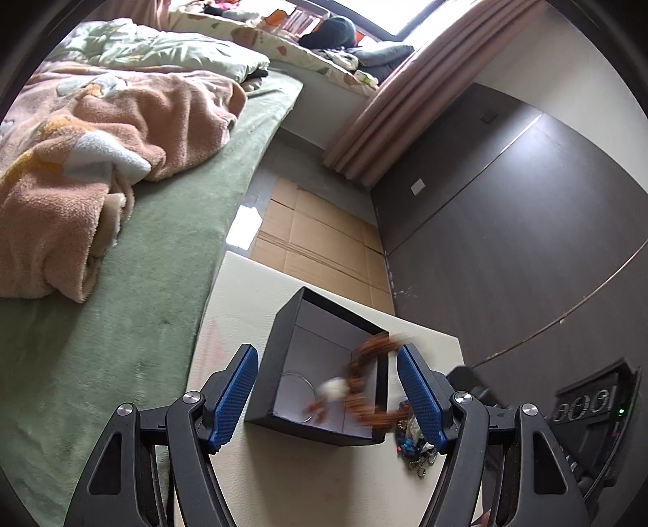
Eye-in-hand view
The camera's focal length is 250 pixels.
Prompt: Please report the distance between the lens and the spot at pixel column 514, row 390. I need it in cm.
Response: Approximately 52.4 centimeters

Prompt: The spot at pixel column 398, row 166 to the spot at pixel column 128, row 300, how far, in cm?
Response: Approximately 171.0 centimeters

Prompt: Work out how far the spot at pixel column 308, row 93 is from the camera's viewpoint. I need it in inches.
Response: Approximately 47.3 inches

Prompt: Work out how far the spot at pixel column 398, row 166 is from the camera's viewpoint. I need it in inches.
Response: Approximately 59.8 inches

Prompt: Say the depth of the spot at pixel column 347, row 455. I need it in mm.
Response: Approximately 204 millimeters

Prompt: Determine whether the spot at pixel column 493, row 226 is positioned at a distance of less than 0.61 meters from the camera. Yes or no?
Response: No

